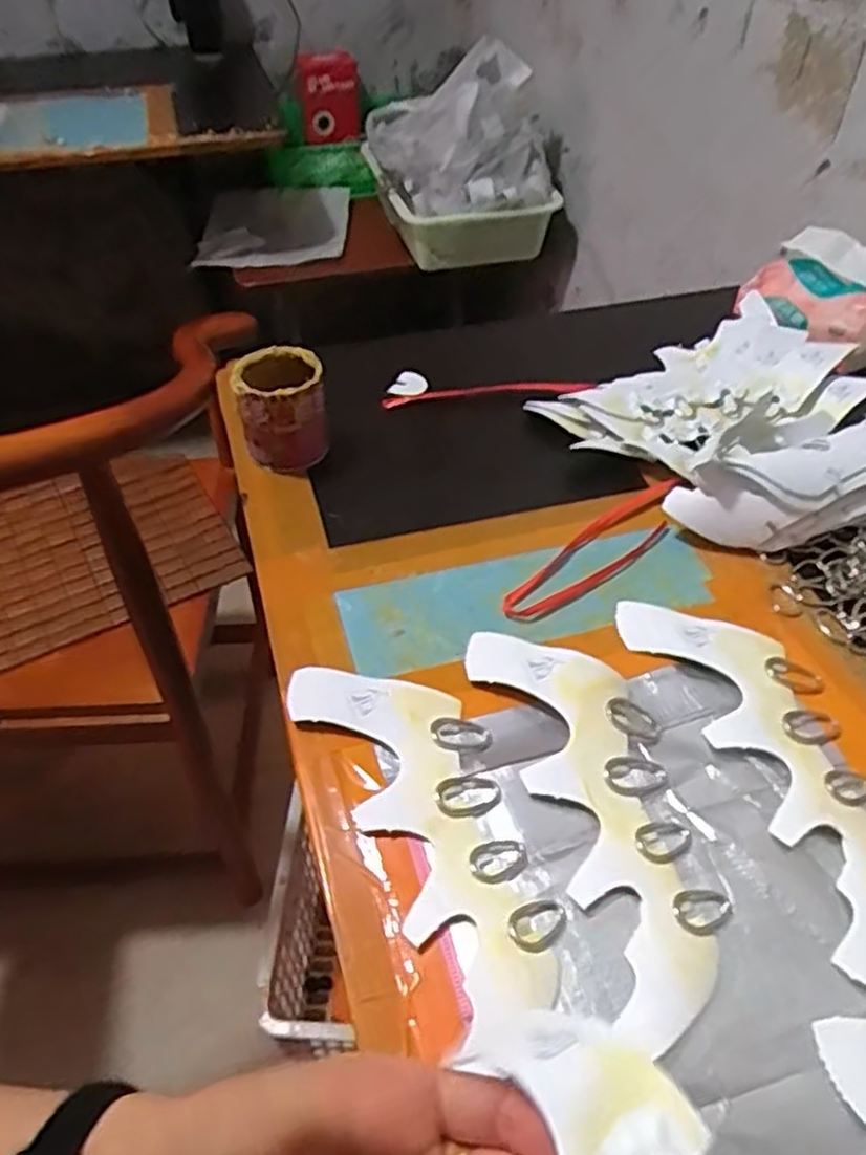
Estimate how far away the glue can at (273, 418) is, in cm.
60.3
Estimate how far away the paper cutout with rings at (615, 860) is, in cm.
40.4
